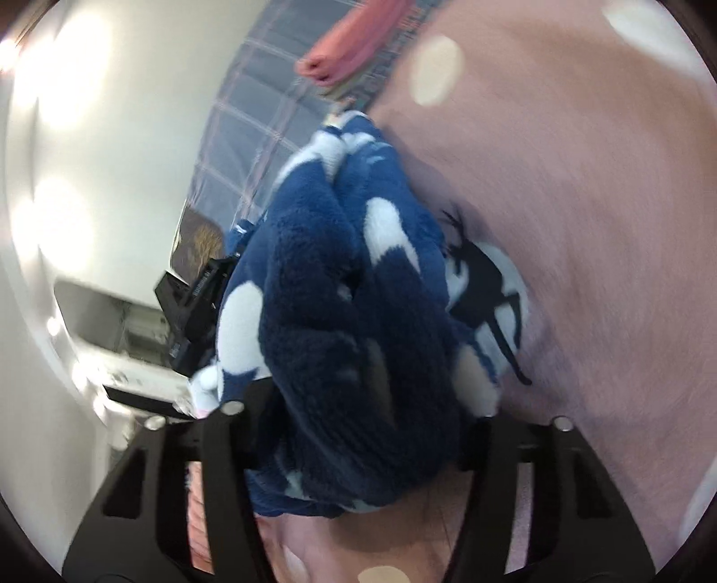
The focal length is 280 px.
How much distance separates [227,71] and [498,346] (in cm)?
130.8

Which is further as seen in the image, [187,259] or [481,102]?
[187,259]

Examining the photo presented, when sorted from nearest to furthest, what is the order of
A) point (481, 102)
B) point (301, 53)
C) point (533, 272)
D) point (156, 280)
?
point (533, 272) < point (481, 102) < point (301, 53) < point (156, 280)

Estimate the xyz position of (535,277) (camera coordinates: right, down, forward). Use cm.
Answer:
(7.2, -0.4, 9.6)

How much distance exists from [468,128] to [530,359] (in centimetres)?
12.8

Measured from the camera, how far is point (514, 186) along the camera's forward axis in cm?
10.7

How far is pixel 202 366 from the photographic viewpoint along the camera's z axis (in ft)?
0.85

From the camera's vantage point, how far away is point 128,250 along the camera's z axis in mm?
1359

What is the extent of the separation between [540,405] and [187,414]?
3.81 m

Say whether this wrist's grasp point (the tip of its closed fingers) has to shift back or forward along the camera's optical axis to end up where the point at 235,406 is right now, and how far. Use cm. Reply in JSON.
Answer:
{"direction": "back", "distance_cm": 5.4}

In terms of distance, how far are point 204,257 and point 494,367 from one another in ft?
4.88

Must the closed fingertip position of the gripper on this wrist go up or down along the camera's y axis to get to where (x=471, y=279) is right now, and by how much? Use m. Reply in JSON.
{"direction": "up", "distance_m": 0.040}

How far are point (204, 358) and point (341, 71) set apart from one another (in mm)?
352

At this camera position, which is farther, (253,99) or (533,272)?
(253,99)

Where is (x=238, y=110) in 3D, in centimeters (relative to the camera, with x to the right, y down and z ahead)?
(-49.4, -71.8, 87.7)

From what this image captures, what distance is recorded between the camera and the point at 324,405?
73 millimetres

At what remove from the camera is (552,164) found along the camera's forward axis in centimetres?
8.9

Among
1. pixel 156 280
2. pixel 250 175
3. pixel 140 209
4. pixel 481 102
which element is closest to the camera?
pixel 481 102

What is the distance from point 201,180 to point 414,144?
1.29 m

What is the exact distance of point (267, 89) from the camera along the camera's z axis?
809 millimetres

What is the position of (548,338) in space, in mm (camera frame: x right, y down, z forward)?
(73, 20, 87)

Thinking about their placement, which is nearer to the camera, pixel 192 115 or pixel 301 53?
pixel 301 53

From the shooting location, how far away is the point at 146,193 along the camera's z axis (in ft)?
3.75

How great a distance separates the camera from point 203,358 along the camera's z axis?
0.26 meters

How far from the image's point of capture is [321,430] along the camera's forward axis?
0.07 metres

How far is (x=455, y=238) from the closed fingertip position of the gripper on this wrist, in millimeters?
79

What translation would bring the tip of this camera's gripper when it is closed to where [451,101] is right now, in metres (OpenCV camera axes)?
(0.059, -0.158, 0.015)
